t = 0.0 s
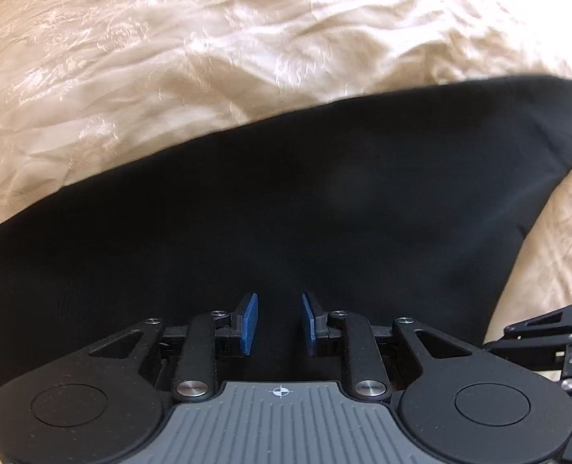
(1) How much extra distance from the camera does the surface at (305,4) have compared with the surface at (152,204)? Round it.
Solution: 6cm behind.
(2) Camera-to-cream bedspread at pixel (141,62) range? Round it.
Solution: The depth is 19cm.
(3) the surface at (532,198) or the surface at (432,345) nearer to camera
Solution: I'd say the surface at (432,345).
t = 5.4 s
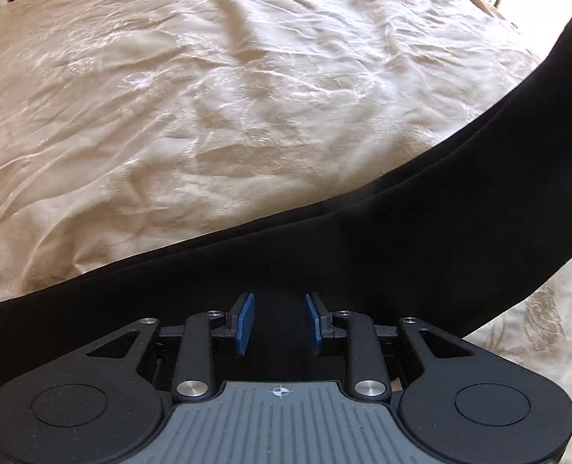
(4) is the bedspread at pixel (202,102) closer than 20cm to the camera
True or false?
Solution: false
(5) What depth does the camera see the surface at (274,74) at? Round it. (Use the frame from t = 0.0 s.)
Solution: 20cm from the camera.
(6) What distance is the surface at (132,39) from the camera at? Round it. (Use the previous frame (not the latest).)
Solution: The camera is 20cm from the surface at (132,39).
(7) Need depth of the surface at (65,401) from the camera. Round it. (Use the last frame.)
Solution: It's 5cm away.
